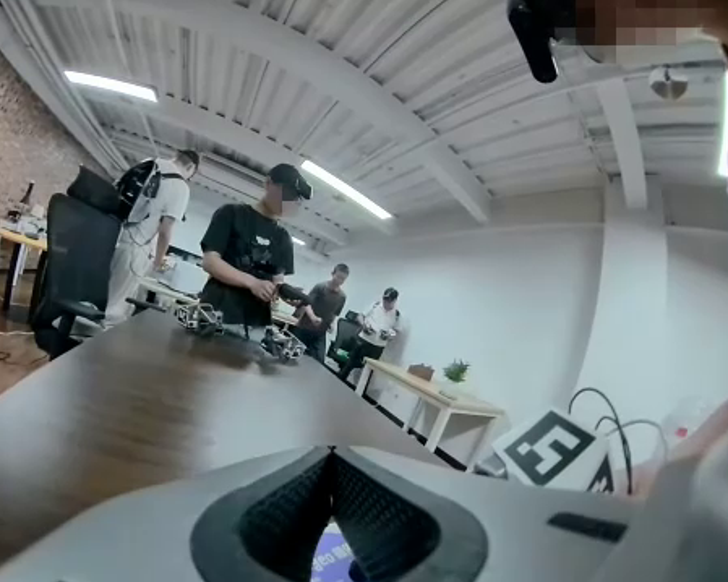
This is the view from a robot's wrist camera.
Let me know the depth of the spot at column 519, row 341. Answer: 2.13 meters
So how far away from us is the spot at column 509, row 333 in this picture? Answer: 2.24 meters
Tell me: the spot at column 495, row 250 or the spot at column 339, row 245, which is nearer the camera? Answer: the spot at column 495, row 250
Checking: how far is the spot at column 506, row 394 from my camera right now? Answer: 2.03 meters
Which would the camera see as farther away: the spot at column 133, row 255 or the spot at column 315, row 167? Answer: the spot at column 315, row 167
